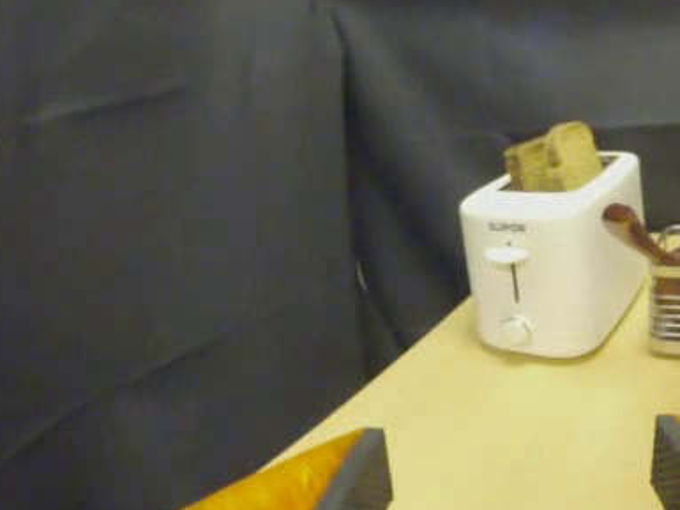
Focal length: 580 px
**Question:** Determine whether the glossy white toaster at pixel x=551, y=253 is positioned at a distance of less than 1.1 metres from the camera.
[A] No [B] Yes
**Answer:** [B] Yes

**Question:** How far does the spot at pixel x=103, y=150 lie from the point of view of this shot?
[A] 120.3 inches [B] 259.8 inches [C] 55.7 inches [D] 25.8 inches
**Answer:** [D] 25.8 inches

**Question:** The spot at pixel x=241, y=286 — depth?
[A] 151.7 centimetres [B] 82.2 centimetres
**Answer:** [B] 82.2 centimetres

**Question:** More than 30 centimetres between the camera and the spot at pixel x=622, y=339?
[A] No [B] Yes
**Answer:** [B] Yes

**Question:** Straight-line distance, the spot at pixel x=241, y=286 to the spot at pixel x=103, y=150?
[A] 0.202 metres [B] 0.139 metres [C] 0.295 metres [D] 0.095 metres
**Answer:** [C] 0.295 metres

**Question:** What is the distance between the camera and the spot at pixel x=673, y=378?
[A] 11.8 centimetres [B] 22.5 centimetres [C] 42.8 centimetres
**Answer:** [C] 42.8 centimetres

